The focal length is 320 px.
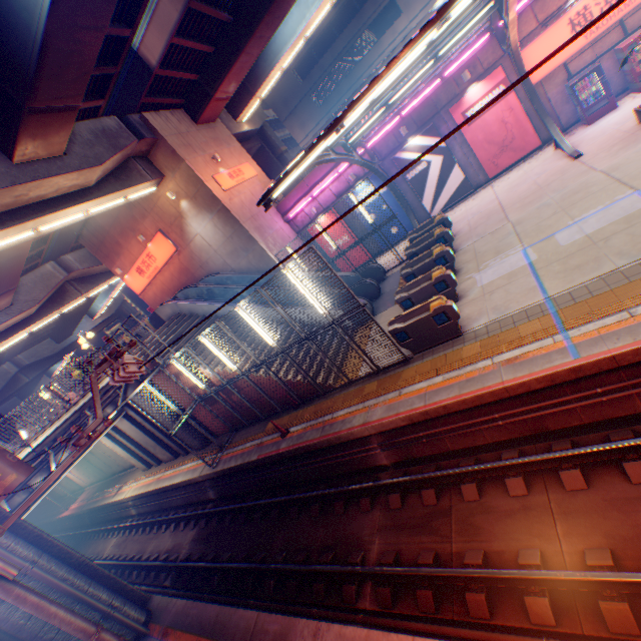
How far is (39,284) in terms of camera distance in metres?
23.0

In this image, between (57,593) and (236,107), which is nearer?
(57,593)

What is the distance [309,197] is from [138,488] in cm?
2173

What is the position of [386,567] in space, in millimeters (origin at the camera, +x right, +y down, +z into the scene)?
(1416, 5329, 6918)

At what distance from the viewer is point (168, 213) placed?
66.8ft

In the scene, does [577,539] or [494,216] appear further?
[494,216]

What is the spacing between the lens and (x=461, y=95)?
1623 cm

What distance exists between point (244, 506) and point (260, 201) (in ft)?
37.2

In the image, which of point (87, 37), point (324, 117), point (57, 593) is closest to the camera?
point (57, 593)

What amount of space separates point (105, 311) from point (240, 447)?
43.1 m

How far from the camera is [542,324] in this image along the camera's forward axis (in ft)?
25.7

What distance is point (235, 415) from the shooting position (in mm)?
15859

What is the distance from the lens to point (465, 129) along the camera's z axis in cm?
1686

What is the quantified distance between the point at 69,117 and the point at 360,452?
16.0 metres

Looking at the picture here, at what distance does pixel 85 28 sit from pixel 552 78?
61.8 feet

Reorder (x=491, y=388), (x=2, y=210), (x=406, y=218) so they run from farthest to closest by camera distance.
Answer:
1. (x=406, y=218)
2. (x=2, y=210)
3. (x=491, y=388)

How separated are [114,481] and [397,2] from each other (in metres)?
49.1

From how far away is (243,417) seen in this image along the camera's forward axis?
1575 centimetres

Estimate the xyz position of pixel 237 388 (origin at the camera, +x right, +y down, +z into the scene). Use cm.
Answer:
(-374, 306, 1451)

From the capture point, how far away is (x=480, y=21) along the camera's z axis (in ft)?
38.8

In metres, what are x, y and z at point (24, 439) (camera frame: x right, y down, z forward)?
(-11.20, 4.49, 12.12)

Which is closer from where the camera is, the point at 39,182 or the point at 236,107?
the point at 39,182

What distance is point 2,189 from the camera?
11172 mm
